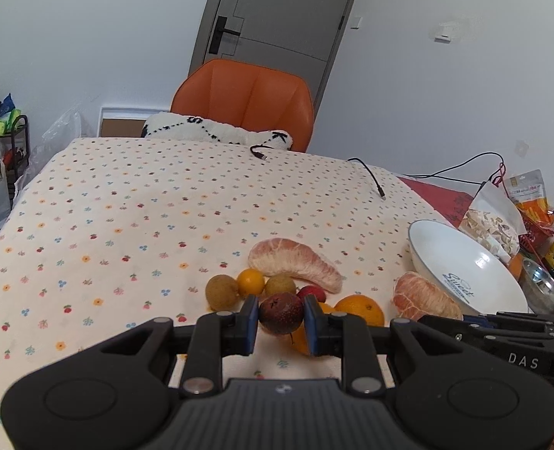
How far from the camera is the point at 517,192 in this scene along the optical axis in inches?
25.89

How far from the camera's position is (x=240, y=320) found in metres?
0.107

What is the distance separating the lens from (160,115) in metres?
0.801

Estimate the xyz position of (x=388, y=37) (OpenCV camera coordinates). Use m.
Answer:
(0.579, -0.995, 1.194)

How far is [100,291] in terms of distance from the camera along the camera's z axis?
0.183 m

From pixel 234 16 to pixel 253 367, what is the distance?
5.578 feet

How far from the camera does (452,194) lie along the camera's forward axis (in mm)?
752

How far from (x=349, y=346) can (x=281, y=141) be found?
0.827 metres

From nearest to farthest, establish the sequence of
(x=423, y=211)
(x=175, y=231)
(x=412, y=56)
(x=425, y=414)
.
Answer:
(x=425, y=414) → (x=175, y=231) → (x=423, y=211) → (x=412, y=56)

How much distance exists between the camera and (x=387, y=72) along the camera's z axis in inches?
48.64

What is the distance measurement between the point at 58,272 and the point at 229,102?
84.8 cm

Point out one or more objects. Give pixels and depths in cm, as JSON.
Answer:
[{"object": "dark fruit", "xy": [280, 312], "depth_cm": 14.0}]

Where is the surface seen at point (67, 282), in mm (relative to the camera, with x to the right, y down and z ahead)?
(-164, 43, 177)

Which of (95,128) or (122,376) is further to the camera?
(95,128)

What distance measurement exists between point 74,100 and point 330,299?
172.6 cm

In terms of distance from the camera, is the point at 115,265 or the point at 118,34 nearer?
the point at 115,265

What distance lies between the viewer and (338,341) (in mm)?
96

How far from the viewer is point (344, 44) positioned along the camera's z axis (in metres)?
1.531
